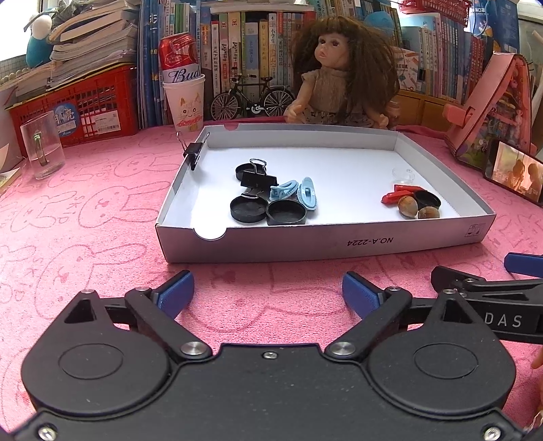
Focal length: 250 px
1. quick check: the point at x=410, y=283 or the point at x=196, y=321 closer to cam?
That's the point at x=196, y=321.
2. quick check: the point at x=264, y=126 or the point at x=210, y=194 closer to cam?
That's the point at x=210, y=194.
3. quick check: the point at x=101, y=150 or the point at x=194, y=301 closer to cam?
That's the point at x=194, y=301.
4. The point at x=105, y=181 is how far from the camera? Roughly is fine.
About 278 mm.
